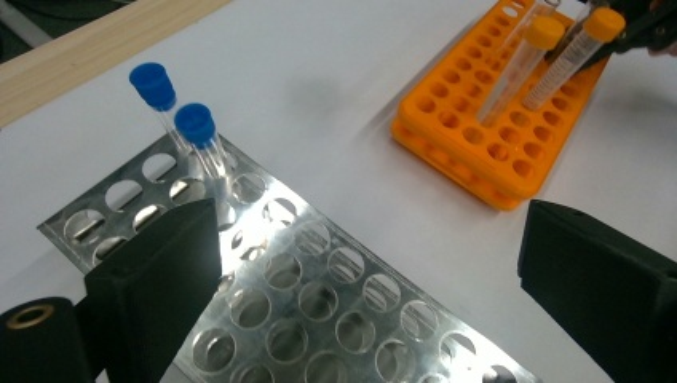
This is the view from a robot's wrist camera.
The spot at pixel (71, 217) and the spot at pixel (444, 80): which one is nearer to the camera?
The spot at pixel (71, 217).
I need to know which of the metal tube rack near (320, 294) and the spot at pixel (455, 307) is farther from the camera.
The spot at pixel (455, 307).
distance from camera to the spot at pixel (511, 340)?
248 millimeters.
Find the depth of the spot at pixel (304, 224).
193 millimeters.
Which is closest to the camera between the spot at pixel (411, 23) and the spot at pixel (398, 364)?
The spot at pixel (398, 364).
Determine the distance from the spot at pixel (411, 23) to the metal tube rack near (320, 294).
353 millimeters.
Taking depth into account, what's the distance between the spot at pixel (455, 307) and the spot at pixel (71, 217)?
248 millimeters.
